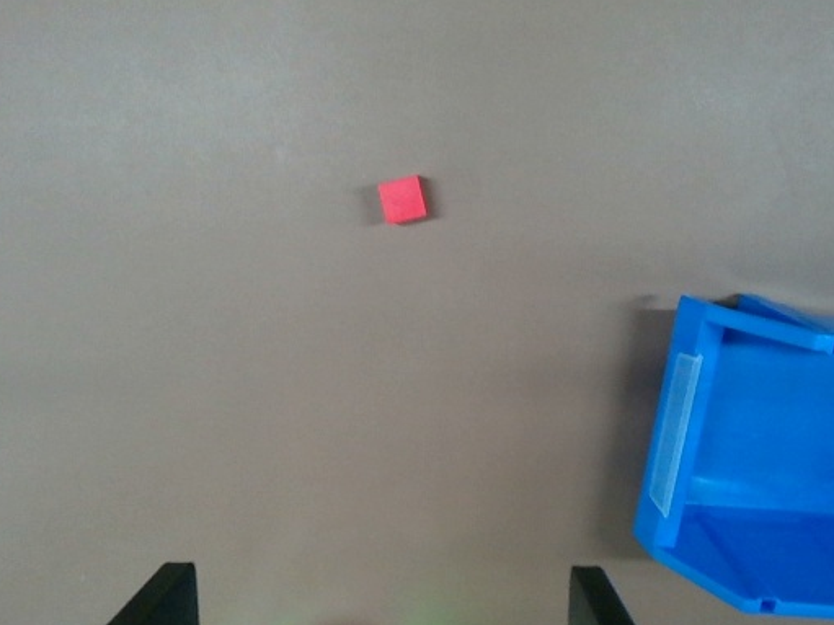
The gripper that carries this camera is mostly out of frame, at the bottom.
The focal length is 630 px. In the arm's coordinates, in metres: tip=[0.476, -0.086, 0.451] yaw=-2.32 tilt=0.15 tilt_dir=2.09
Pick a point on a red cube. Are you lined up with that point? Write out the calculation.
Red cube: pixel (399, 196)
Going straight down, the gripper lands at: (434, 325)
Gap right in the picture ≈ -0.028 m
Gap up in the picture ≈ 0.119 m
Picture right, in the arm's axes = (cos(yaw), sin(yaw)) = (cos(-2.32), sin(-2.32)) = (-0.681, -0.732)
Picture up, in the arm's axes = (-sin(yaw), cos(yaw)) = (0.732, -0.681)
Move = gap right × picture right + gap up × picture up = -0.028 × (-0.681, -0.732) + 0.119 × (0.732, -0.681) = (0.106, -0.061) m
Target = tip + move = (0.476, -0.086) + (0.106, -0.061) = (0.582, -0.147) m
Length of the move = √(0.106² + (-0.061)²) = 0.122 m
Lined up (within 0.02 m)? 0.122 ≥ 0.02, so no
